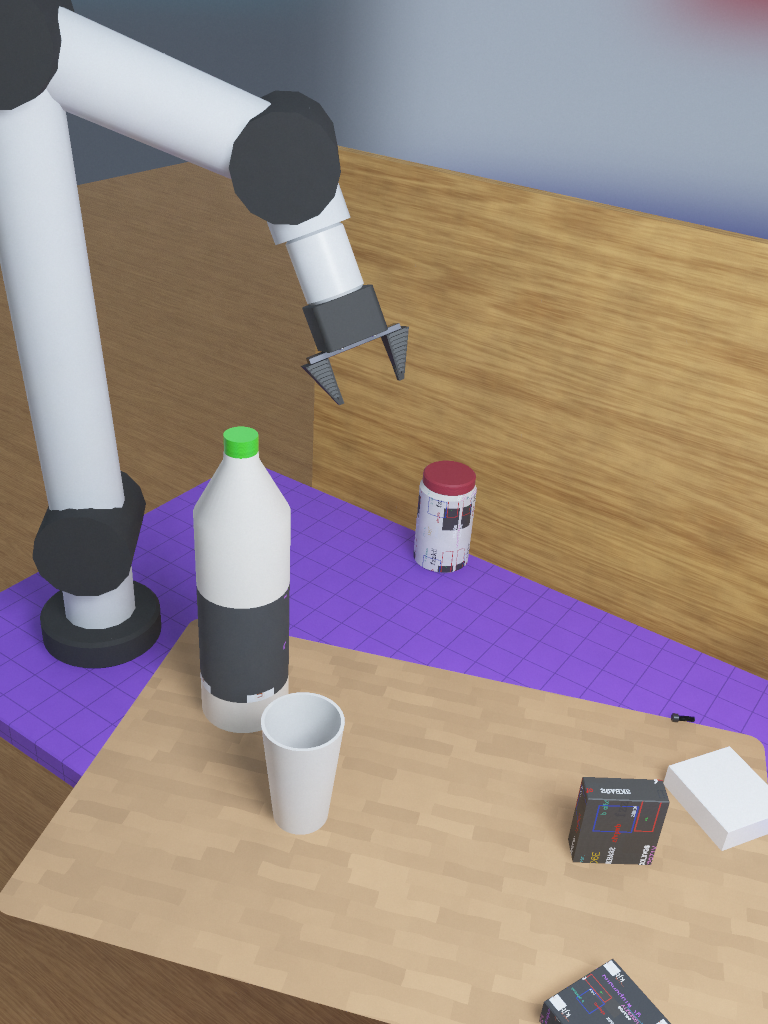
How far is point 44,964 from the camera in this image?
1.65m

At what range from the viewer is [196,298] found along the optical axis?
170.13 inches

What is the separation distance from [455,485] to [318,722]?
39.2 cm

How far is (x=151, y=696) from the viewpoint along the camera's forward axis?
103.2 cm

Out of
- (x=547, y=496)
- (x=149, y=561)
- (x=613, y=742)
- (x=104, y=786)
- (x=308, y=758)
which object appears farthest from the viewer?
(x=547, y=496)

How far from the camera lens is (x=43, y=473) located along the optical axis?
985 mm

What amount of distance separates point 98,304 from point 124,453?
52.23 inches

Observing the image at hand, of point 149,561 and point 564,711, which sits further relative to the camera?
point 149,561

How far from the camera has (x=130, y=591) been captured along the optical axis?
1.08 m

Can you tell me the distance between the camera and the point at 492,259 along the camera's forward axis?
1.30 meters

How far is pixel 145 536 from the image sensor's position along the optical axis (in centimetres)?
128.2

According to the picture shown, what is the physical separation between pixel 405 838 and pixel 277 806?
119 millimetres

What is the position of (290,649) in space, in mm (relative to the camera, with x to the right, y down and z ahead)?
(-104, 152, 1109)

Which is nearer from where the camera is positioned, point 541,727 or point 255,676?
point 255,676

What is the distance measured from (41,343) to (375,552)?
0.53 meters

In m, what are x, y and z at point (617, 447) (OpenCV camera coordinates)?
(0.304, -0.084, 1.304)

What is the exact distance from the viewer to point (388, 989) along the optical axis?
77.2 cm
